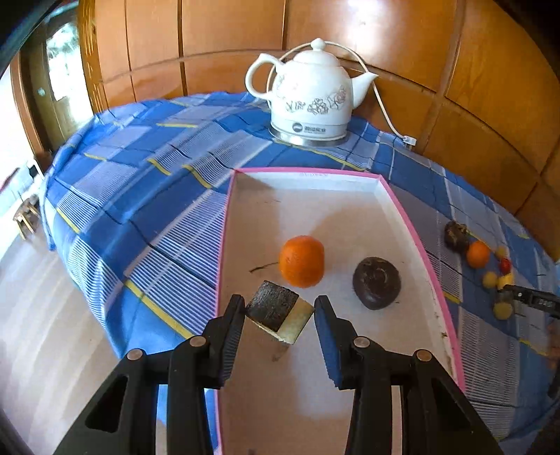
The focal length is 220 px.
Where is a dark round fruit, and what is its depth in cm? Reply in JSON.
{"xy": [376, 280], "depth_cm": 16.2}
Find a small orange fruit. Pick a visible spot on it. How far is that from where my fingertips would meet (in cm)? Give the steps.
Where the fingertips would meet: pixel (278, 300), depth ≈ 13.1 cm
Small orange fruit: pixel (302, 254), depth ≈ 15.8 cm
Forward = object depth − fingertip depth = 15.8 − 13.1 = 2.7 cm
Right of the fingertips ≈ 1.8 cm
Down from the fingertips ≈ -2.7 cm
Distance = √(forward² + right² + down²) = √(2.7² + 1.8² + (-2.7)²) = 4.2 cm
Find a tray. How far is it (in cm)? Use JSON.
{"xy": [279, 403], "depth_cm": 12.4}
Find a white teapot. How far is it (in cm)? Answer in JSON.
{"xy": [314, 95], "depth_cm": 27.4}
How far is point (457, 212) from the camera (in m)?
0.279
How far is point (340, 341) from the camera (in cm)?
7.6
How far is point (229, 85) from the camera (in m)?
0.510
